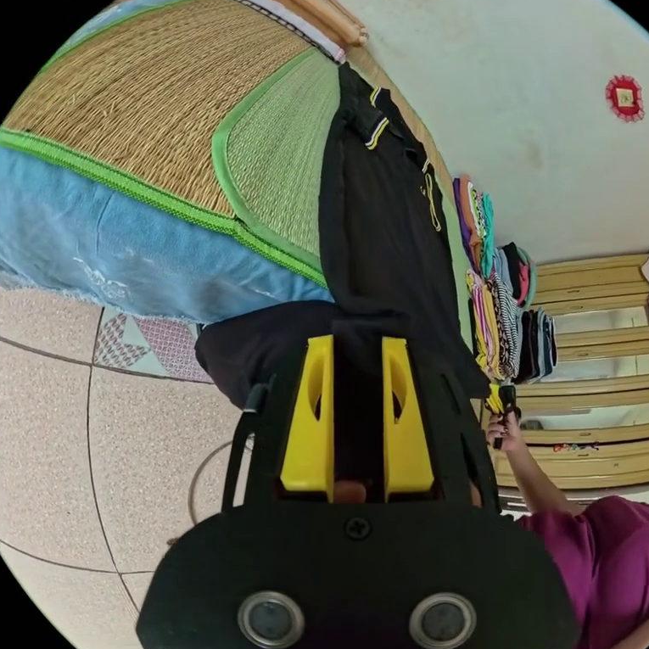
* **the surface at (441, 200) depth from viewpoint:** 85.0 cm
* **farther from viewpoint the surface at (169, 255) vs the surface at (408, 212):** The surface at (408, 212)
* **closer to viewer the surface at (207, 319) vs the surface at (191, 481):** The surface at (207, 319)
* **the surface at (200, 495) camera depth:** 67.7 cm
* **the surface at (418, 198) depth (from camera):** 66.0 cm
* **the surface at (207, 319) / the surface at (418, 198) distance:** 68.8 cm
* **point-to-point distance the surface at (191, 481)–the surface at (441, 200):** 146.7 cm
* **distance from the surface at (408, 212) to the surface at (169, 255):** 56.2 cm
